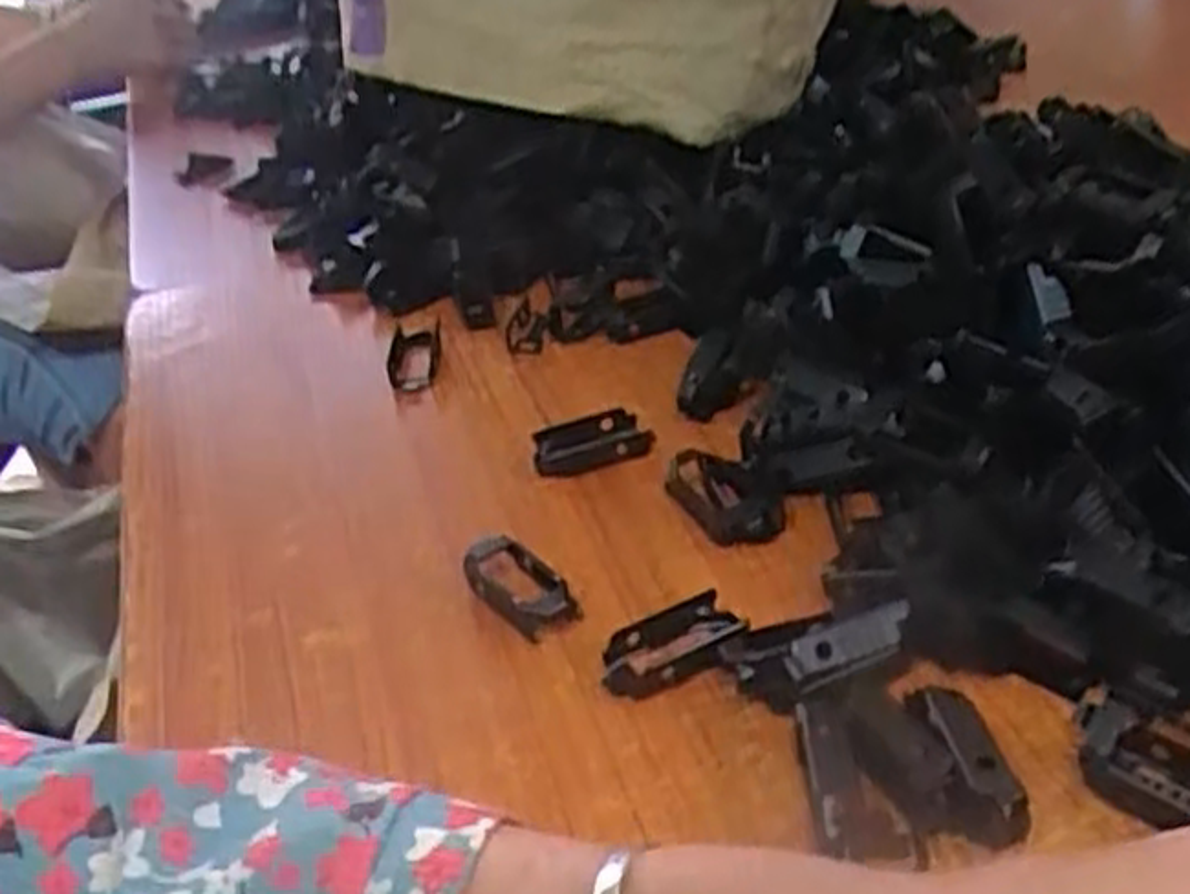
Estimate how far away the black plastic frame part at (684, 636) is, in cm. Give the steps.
Opposite edges: (603, 685), (744, 619)
Actual size ~ 5.1 cm
Size in pixels = sqrt((744 - 603)**2 + (685 - 619)**2) = 156 px
Focal length ~ 1270 px
Depth = focal length * actual size / size in pixels = 1270 * 5.1 / 156 = 41.5 cm
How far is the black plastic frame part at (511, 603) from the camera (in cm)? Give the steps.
Opposite edges: (476, 541), (570, 622)
Actual size ~ 4.4 cm
Size in pixels = sqrt((570 - 476)**2 + (622 - 541)**2) = 124 px
Depth = focal length * actual size / size in pixels = 1270 * 4.4 / 124 = 45.1 cm
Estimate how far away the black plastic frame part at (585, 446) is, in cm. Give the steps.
Opposite edges: (534, 464), (651, 431)
Actual size ~ 5.0 cm
Size in pixels = sqrt((651 - 534)**2 + (464 - 431)**2) = 122 px
Depth = focal length * actual size / size in pixels = 1270 * 5.0 / 122 = 52.0 cm
